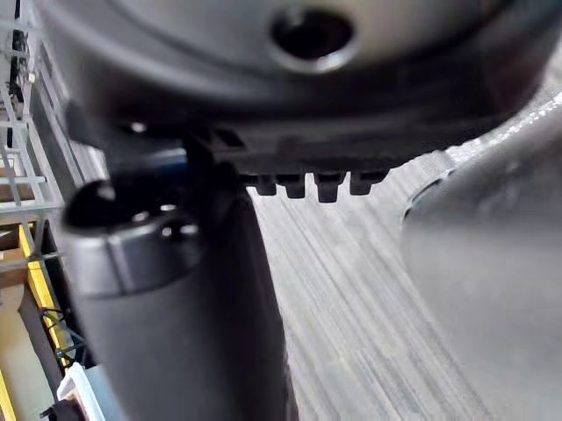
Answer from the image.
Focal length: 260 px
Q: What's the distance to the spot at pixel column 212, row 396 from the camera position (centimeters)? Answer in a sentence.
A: Relative to the camera, the spot at pixel column 212, row 396 sits at a depth of 6.1 cm.
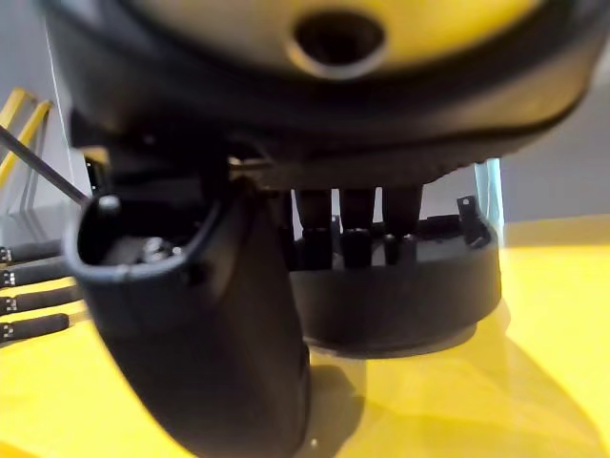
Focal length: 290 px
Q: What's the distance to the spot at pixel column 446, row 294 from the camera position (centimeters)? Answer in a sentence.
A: Relative to the camera, the spot at pixel column 446, row 294 sits at a depth of 15.5 cm.
